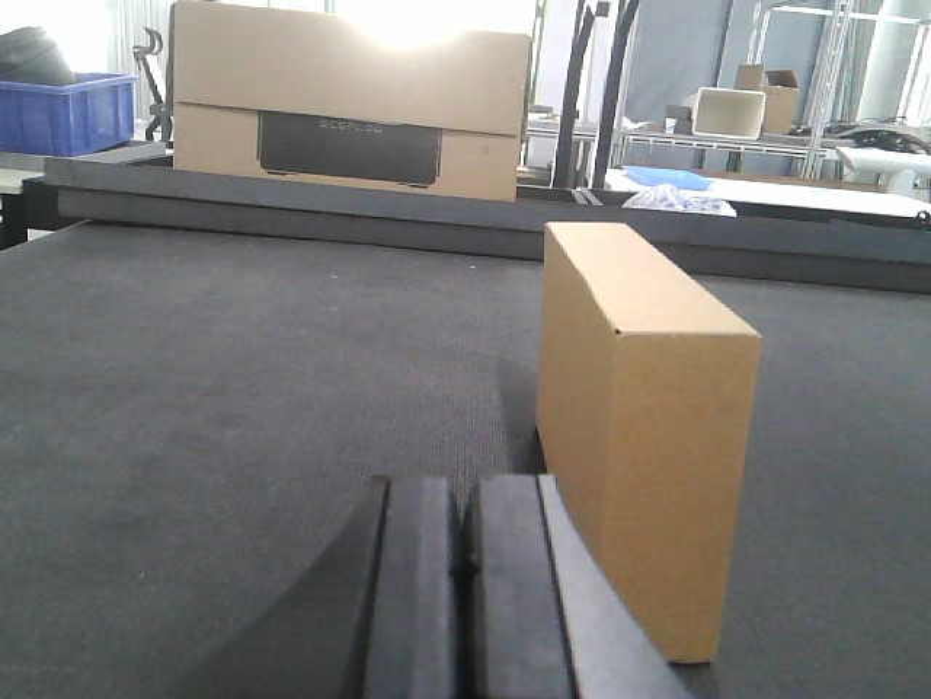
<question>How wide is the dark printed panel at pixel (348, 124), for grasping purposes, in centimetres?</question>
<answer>Around 7.4 cm, I'd say.</answer>
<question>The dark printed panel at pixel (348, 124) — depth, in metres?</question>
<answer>Around 0.982 m.</answer>
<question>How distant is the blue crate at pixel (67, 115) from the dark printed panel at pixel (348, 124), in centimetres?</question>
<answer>Roughly 91.6 cm.</answer>
